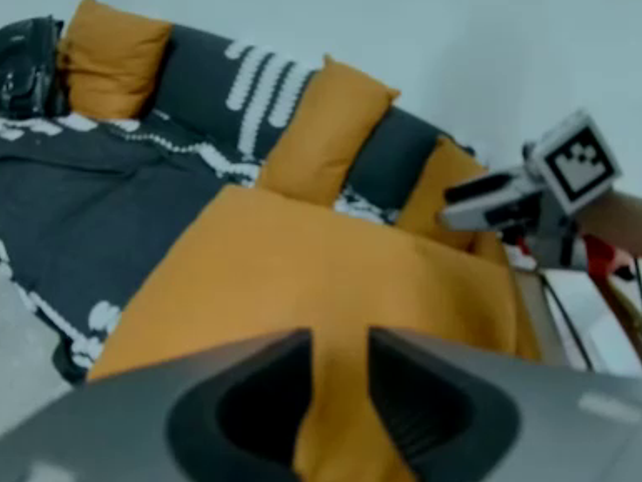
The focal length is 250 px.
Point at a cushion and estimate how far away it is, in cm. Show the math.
Location: (344, 102)
Edges: (292, 119), (355, 153)
Span in the image = sqrt((355 - 292)**2 + (153 - 119)**2) = 72 px
Actual span ~ 15.1 cm
Depth = focal length * actual span / span in the image = 250 * 15.1 / 72 = 52.4 cm
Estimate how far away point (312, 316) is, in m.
0.263
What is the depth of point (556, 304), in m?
0.602
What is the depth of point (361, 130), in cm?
52.3
